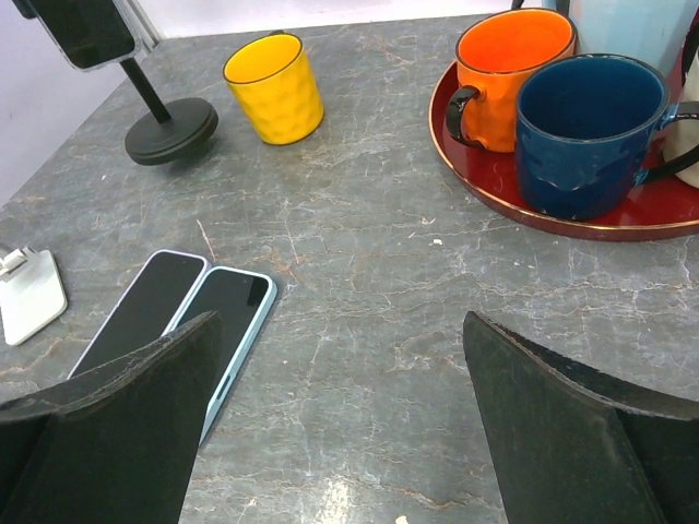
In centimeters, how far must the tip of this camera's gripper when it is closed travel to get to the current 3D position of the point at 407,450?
16.0

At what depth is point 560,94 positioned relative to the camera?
31.5 cm

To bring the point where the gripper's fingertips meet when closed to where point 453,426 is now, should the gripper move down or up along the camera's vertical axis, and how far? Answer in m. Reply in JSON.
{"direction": "down", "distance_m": 0.083}

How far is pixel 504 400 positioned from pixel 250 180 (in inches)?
15.88

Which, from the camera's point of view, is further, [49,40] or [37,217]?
[49,40]

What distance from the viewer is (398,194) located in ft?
1.292

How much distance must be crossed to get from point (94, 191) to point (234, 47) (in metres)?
0.312

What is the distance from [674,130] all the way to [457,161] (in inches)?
6.27

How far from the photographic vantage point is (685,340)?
261 millimetres

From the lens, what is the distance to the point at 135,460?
3.52 inches

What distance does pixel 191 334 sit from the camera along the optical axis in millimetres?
122

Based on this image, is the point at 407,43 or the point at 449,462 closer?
the point at 449,462

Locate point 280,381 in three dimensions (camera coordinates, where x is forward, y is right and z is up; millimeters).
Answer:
(321, -51, -89)

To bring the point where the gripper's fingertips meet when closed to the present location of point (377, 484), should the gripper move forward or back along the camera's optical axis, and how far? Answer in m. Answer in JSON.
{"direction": "forward", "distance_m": 0.114}

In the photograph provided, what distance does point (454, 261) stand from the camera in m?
0.338

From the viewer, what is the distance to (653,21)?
0.286 metres

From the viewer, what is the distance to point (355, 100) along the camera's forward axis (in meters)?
0.495

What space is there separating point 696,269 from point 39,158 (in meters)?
0.852

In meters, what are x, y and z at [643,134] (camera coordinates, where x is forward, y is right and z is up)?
(0.254, 0.178, 0.077)

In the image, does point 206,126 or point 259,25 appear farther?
point 259,25

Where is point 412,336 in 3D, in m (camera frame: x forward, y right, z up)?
(0.311, 0.047, -0.054)

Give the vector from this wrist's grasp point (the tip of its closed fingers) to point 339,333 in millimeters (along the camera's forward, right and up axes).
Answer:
(181, -5, -34)

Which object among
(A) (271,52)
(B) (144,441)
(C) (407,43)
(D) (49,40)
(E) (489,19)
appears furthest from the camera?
(D) (49,40)

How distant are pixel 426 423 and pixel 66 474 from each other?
24.0cm

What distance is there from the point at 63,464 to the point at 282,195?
1.259 feet

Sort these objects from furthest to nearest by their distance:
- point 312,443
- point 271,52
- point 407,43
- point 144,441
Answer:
point 407,43, point 271,52, point 312,443, point 144,441

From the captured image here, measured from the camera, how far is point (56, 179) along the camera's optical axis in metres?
0.586
